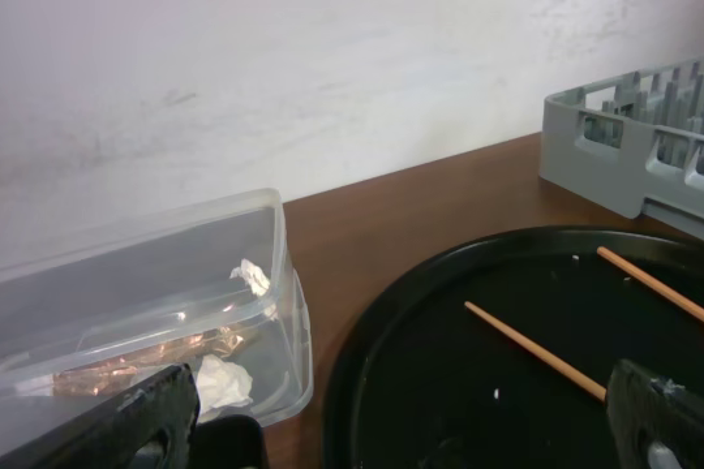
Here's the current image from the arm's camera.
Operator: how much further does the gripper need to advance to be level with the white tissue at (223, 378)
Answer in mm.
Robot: Estimated 145mm.
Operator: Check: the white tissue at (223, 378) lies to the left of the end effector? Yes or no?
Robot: yes
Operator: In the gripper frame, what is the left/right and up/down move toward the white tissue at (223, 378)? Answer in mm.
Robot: The gripper should go 124mm to the left and 143mm down.
